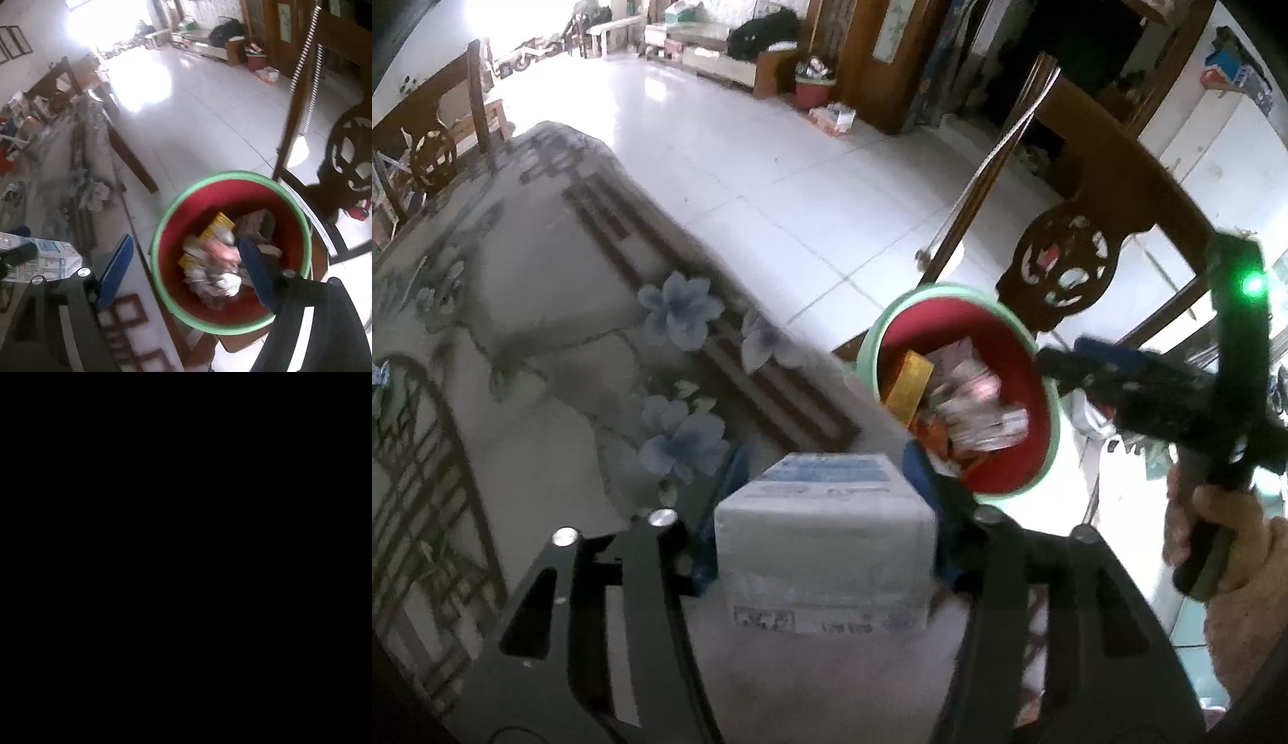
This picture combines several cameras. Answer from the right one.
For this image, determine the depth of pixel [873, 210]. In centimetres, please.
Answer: 146 centimetres from the camera.
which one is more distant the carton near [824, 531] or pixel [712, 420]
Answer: Pixel [712, 420] is further away.
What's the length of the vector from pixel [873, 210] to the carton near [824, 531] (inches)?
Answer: Somewhere around 62 inches.
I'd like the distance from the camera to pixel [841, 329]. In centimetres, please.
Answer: Somewhere near 114 centimetres.
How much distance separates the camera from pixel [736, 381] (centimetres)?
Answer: Roughly 20 centimetres.
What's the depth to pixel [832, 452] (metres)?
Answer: That's 0.20 metres.
